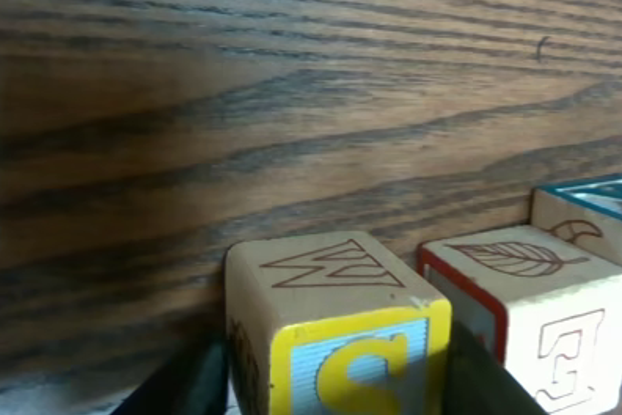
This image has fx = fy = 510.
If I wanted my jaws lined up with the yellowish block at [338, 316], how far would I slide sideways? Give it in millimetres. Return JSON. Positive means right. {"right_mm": 3}
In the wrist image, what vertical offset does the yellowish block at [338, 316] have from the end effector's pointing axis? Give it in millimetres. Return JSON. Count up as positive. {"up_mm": 21}
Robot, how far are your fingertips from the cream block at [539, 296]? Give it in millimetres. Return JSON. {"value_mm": 41}
